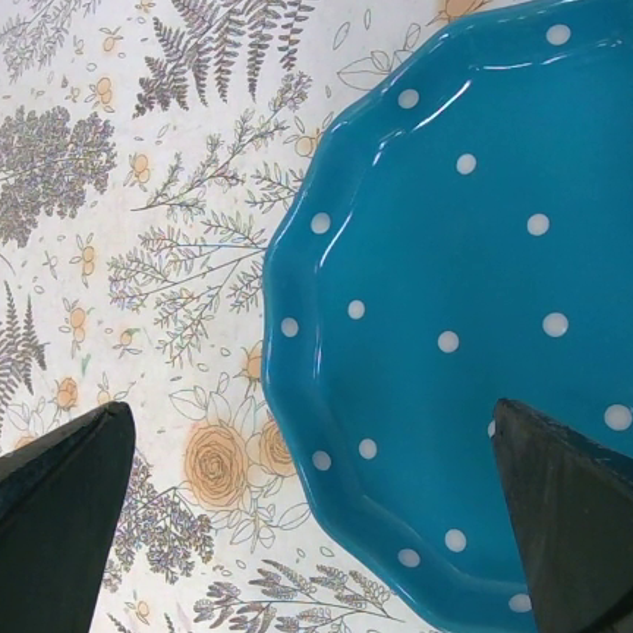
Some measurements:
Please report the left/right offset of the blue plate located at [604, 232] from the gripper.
right by 8.8 cm
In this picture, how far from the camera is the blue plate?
19.0 cm
